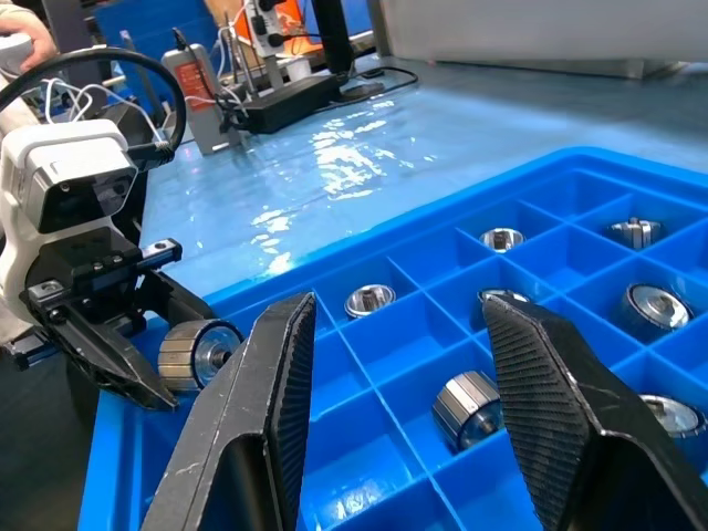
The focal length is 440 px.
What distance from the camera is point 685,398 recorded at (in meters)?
0.172

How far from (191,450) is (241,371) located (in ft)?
0.048

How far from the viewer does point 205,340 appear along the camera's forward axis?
209mm

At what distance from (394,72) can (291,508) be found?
107.8 centimetres

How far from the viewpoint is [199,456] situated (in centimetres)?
5.9

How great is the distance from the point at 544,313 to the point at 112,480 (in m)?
0.181

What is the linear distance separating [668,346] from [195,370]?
0.210 metres

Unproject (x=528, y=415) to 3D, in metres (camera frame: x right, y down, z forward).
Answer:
(0.033, 0.027, 0.081)

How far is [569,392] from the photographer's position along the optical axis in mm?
66

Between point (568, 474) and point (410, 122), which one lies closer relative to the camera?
point (568, 474)

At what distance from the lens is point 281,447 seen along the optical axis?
64mm

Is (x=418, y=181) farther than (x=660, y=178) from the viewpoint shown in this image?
Yes

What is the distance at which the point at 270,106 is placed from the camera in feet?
2.637

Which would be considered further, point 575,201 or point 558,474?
point 575,201

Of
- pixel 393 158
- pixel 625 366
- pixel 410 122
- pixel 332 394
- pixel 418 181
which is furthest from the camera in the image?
pixel 410 122

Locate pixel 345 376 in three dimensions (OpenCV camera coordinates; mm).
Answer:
(-3, 61, 247)

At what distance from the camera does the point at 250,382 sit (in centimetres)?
6.9

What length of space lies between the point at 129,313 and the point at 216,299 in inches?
1.87

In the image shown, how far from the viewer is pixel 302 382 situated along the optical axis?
8.0 cm

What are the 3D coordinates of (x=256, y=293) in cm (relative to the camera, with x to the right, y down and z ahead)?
(-5.8, 1.5, 26.6)

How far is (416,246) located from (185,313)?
15.1 centimetres

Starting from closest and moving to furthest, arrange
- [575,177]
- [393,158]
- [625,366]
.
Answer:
[625,366] < [575,177] < [393,158]

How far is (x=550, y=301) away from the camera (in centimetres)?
22.1
